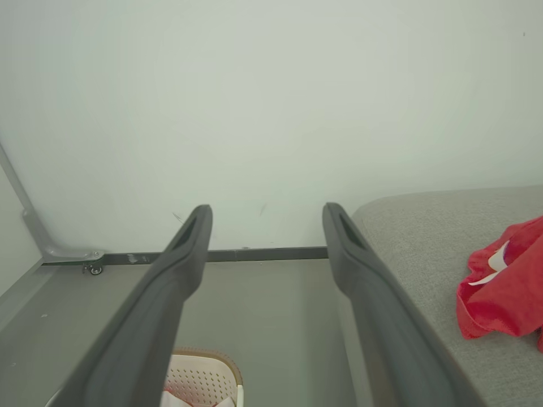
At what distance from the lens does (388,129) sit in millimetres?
718

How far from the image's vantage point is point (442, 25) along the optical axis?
0.600m

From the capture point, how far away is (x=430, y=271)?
13.76 inches

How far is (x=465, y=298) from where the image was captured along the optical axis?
28.9 centimetres

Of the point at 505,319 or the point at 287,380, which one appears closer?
the point at 505,319

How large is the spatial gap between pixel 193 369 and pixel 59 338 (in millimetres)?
478

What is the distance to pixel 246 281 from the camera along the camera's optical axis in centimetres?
86.2

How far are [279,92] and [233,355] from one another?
2.133 feet

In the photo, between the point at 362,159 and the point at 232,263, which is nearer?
the point at 362,159

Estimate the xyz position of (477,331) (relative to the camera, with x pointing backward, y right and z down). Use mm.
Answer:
(-248, 187, 116)

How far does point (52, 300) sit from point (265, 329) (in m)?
0.704

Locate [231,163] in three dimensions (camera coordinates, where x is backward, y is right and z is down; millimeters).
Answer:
(-782, -114, -113)

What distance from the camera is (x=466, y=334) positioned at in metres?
0.254

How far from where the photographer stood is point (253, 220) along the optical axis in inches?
34.15

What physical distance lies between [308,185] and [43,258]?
3.063 feet

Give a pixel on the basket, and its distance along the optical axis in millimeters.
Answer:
(201, 379), 522 millimeters

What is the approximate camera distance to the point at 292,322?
724mm

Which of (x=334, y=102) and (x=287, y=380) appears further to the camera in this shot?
(x=334, y=102)
